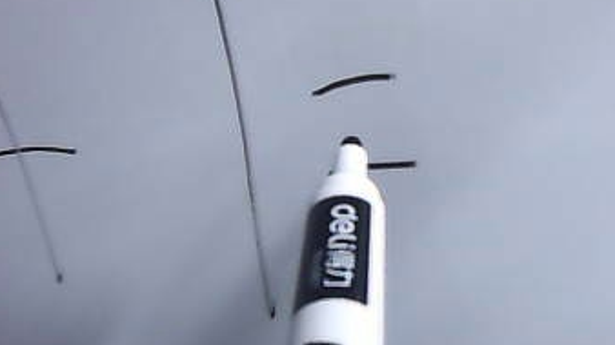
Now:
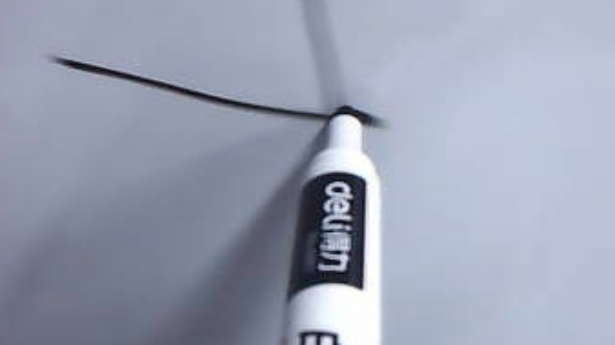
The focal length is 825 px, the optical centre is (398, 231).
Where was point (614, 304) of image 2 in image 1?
out of view
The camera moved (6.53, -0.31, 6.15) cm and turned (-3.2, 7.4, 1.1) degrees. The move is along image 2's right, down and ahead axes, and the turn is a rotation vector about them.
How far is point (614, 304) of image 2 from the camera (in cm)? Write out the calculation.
Match in image 1: out of view, so can't triangulate
Depth by eye ≈ 18.7 cm
